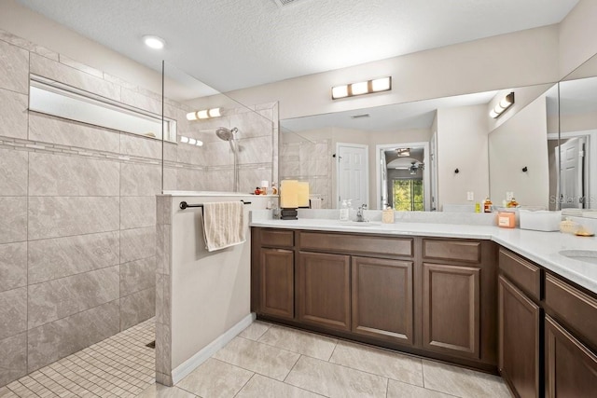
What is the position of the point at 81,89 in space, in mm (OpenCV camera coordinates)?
(-1781, -904, 2109)

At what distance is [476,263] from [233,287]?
1.76 m

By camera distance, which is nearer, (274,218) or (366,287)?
(366,287)

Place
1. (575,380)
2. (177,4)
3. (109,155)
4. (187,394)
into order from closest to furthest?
(575,380)
(187,394)
(177,4)
(109,155)

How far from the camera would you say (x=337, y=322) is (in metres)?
2.00

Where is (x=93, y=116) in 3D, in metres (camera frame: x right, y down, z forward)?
(-1.75, -0.70, 2.20)

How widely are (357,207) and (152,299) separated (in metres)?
2.26

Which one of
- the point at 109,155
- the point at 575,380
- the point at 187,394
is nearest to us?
the point at 575,380

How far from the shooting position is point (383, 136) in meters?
2.46

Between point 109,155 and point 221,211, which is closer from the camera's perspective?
point 221,211

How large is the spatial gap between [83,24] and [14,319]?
2173 mm

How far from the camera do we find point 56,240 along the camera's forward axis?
1907mm

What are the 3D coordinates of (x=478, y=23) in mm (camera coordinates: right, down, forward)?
(1378, -1339, 1961)

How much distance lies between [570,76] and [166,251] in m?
2.95

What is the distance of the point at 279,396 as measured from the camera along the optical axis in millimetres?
1458

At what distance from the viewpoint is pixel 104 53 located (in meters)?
2.29

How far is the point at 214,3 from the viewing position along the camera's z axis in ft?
5.86

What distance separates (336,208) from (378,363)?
1367 millimetres

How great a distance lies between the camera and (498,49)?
2104mm

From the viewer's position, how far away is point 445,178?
224 cm

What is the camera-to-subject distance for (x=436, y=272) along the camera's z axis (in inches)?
67.4

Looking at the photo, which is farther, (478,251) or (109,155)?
(109,155)

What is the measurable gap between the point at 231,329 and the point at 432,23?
2.87 meters
